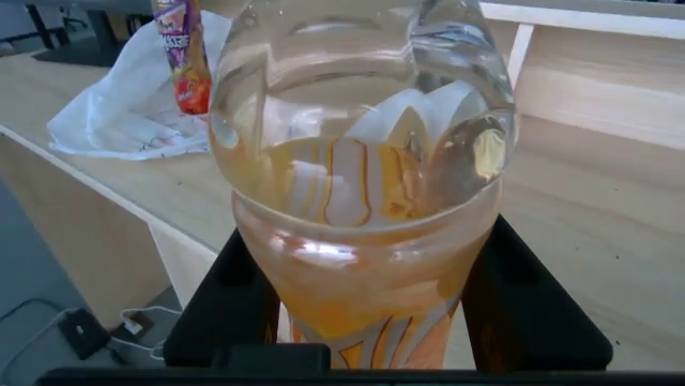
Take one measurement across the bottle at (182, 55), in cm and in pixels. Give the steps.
Physical size ≈ 5.6 cm
Endpoints: (167, 58), (204, 52)
Size in the image = √((204 - 167)² + (58 - 52)²) = 37 px
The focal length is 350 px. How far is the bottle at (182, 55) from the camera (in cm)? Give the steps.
Depth = focal length · physical size / size in the image = 350 · 5.6 / 37 = 53.0 cm
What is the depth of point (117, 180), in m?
0.44
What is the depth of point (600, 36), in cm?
47.3
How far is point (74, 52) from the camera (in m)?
0.90
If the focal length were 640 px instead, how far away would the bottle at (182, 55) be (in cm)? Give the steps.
Depth = focal length · physical size / size in the image = 640 · 5.6 / 37 = 96.9 cm
